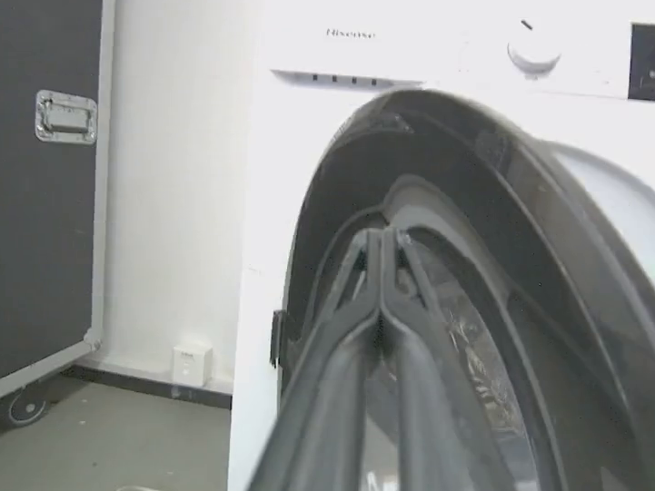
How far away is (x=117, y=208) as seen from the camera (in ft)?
4.05

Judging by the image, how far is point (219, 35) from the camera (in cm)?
108.2

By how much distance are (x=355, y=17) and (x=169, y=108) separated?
798mm

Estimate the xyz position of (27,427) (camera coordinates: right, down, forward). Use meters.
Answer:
(-0.704, 0.428, 1.151)

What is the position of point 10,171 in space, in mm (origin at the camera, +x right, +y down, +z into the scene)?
(-628, -148, 949)

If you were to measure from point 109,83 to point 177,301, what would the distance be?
0.58 m

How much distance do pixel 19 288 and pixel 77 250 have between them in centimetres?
16.0

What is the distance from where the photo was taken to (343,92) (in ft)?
1.59

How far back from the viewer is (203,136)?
1.13 metres

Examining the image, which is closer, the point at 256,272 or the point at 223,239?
the point at 256,272

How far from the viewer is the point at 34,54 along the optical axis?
94.5 cm

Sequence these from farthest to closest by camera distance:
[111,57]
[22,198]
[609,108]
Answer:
[111,57]
[22,198]
[609,108]

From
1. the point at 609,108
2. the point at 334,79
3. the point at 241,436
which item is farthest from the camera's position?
the point at 241,436

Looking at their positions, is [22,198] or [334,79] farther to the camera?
[22,198]

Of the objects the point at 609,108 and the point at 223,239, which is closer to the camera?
the point at 609,108

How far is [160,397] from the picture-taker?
129.6cm

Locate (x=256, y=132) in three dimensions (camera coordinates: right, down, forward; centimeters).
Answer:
(-8.2, -12.9, 51.7)

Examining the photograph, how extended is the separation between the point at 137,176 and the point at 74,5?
408mm

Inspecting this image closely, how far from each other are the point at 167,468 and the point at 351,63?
3.083 ft

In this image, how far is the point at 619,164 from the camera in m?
0.41

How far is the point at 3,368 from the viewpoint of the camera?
1007 millimetres

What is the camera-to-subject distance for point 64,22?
99.5 cm

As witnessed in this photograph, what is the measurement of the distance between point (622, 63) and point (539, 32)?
0.302ft
